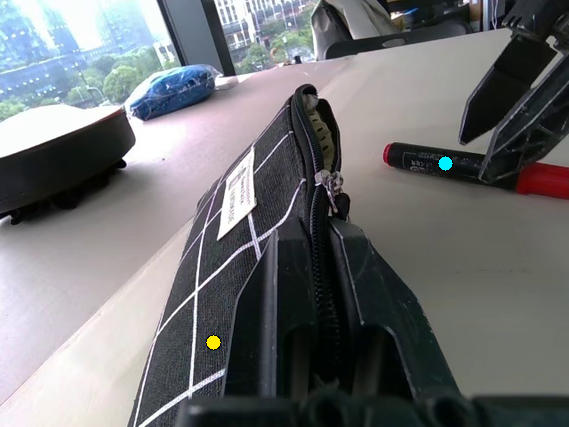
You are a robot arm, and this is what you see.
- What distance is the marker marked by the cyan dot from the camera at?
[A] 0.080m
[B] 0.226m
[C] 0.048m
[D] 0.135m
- [B] 0.226m
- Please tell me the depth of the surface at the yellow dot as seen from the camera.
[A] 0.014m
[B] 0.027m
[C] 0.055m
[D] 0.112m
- [D] 0.112m
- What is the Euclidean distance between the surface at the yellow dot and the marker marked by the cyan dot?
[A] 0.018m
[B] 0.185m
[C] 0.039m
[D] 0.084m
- [B] 0.185m
